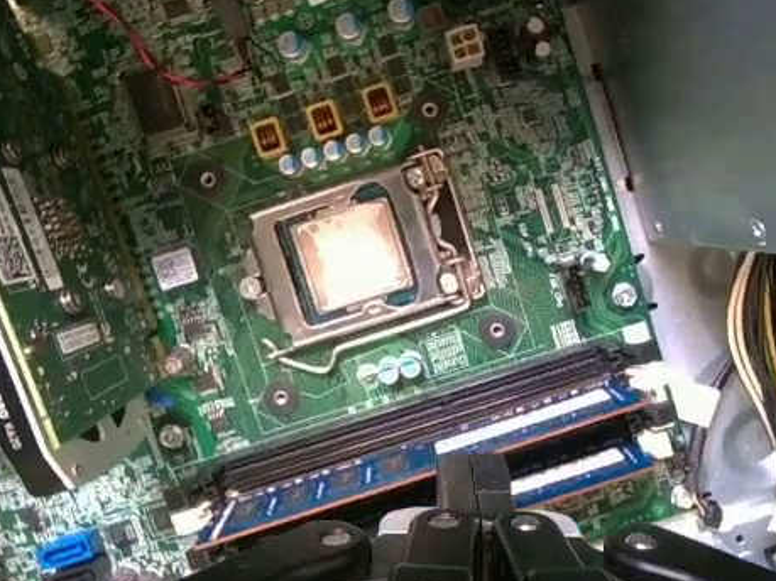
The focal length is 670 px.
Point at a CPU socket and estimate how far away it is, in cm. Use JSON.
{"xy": [364, 260], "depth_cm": 21.3}
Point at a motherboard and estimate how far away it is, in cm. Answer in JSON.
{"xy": [266, 164], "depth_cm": 21.5}
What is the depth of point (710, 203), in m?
0.172
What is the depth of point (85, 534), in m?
0.221
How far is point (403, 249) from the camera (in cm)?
21.4
